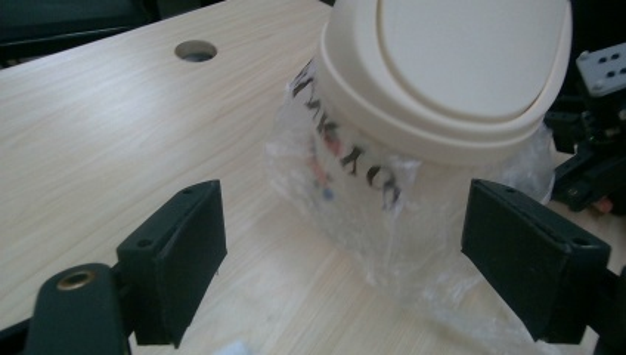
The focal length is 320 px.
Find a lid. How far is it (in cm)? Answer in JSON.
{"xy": [442, 70], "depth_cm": 14.8}
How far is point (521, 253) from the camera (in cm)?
7.6
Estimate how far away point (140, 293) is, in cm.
6.5
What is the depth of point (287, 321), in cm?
21.2
